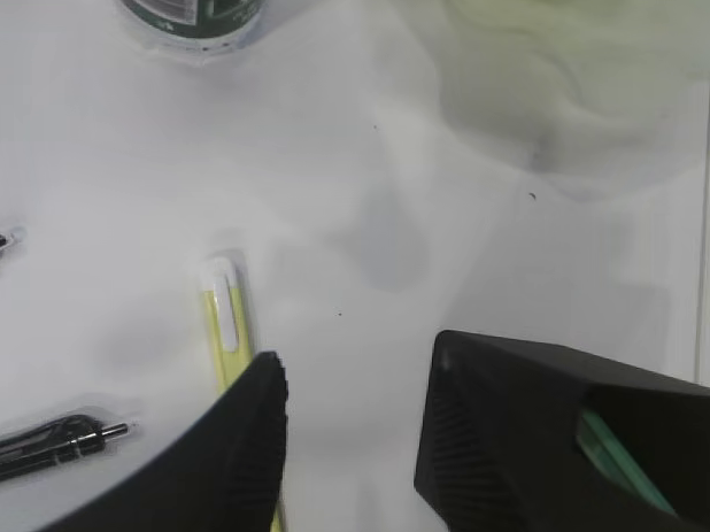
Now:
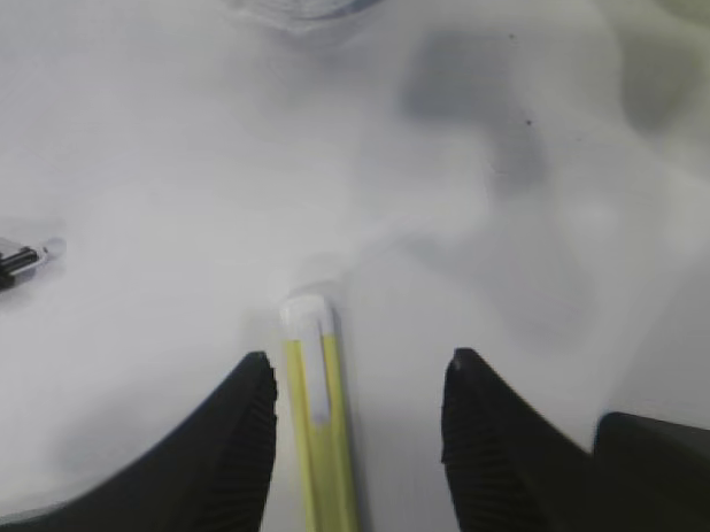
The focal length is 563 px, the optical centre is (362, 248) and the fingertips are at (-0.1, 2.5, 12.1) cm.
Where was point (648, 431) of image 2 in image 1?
[472, 341]
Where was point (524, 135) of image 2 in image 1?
[373, 137]
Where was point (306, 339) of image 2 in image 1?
[217, 290]
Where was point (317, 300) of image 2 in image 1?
[225, 262]
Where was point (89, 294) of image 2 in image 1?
[48, 267]
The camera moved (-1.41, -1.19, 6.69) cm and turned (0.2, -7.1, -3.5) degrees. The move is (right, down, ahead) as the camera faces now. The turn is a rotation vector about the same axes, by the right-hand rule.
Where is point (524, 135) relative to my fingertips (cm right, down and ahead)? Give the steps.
Same point in image 1: (373, 137)
Lens distortion: small
Without the rotation = (373, 137) rotated by (-0.2, 7.1, 3.5) degrees = (450, 141)
Shift in x = 450 - 524 = -74 px
Pixels from centre = 450 - 362 = 88 px
Depth = (focal length × move right - pixels from centre × move ahead) / shift = (563 × (-1.41) - 88 × 6.69) / (-74) = (-793.83 - 588.72) / (-74) = -1382.55 / (-74) = 18.7 cm
Right of the camera = (x - centre x) × depth / focal length = (524 - 362) × 18.7 / 563 = 5.4 cm
Down from the camera = (y - centre y) × depth / focal length = (135 - 248) × 18.7 / 563 = -3.8 cm
Offset = (right, down, depth) - fingertips = (5.4, -3.8, 18.7) - (-0.1, 2.5, 12.1) = (5.5, -6.3, 6.6) cm
Would the fingertips close on that exact spot? no
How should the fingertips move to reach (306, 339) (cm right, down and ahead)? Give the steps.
Same point in image 1: (217, 290)
Lens distortion: small
Without the rotation = (217, 290) rotated by (-0.2, 7.1, 3.5) degrees = (287, 284)
Shift in y = 284 - 339 = -55 px
Pixels from centre = 284 - 248 = 36 px
Depth = (focal length × move down - pixels from centre × move ahead) / shift = (563 × (-1.19) - 36 × 6.69) / (-55) = (-669.97 - 240.84) / (-55) = -910.81 / (-55) = 16.6 cm
Right of the camera = (x - centre x) × depth / focal length = (306 - 362) × 16.6 / 563 = -1.7 cm
Down from the camera = (y - centre y) × depth / focal length = (339 - 248) × 16.6 / 563 = 2.7 cm
Offset = (right, down, depth) - fingertips = (-1.7, 2.7, 16.6) - (-0.1, 2.5, 12.1) = (-1.6, 0.2, 4.5) cm
Would the fingertips close on that exact spot? no
